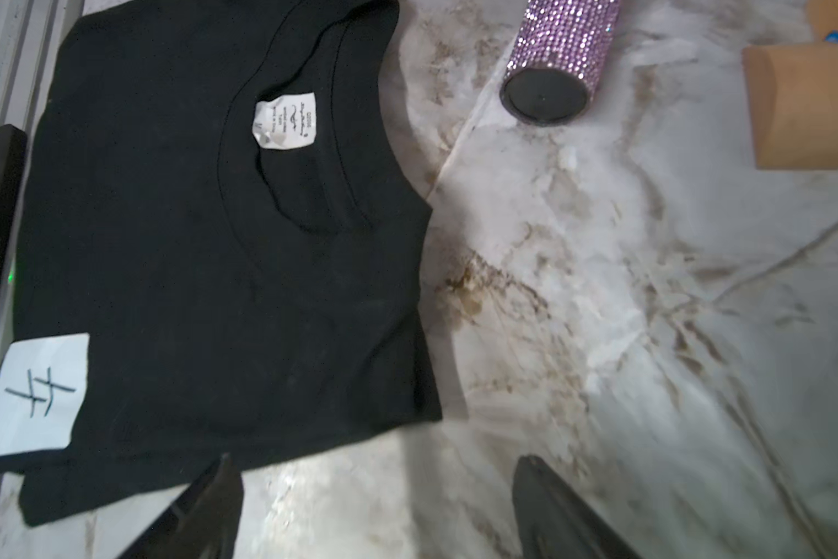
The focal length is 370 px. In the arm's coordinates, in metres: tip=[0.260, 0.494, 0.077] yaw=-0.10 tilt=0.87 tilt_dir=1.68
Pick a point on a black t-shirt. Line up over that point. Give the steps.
Black t-shirt: pixel (227, 258)
Where the gripper would land: (415, 458)
Gap right in the image ~ -0.081 m
Gap up in the image ~ 0.076 m
Image right, in the arm's axes = (cos(yaw), sin(yaw)) = (cos(-0.10), sin(-0.10)) = (0.995, -0.100)
Image up, in the arm's axes = (-sin(yaw), cos(yaw)) = (0.100, 0.995)
Move = gap right * image right + gap up * image up = -0.081 * (0.995, -0.100) + 0.076 * (0.100, 0.995) = (-0.073, 0.084) m
New position = tip + move = (0.260, 0.494) + (-0.073, 0.084) = (0.187, 0.578) m
Length of the move = sqrt((-0.073)**2 + 0.084**2) = 0.111 m
Lined up already (within 0.02 m)? 0.111 >= 0.02, so no
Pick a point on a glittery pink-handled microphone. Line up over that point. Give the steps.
Glittery pink-handled microphone: pixel (554, 69)
Where the gripper would land: (415, 458)
Gap right in the image ~ 0.063 m
Gap up in the image ~ 0.129 m
Image right, in the arm's axes = (cos(yaw), sin(yaw)) = (cos(-0.10), sin(-0.10)) = (0.995, -0.100)
Image up, in the arm's axes = (-sin(yaw), cos(yaw)) = (0.100, 0.995)
Move = gap right * image right + gap up * image up = 0.063 * (0.995, -0.100) + 0.129 * (0.100, 0.995) = (0.076, 0.122) m
New position = tip + move = (0.260, 0.494) + (0.076, 0.122) = (0.336, 0.616) m
Length of the move = sqrt(0.076**2 + 0.122**2) = 0.144 m
Lined up already (within 0.02 m)? 0.144 >= 0.02, so no
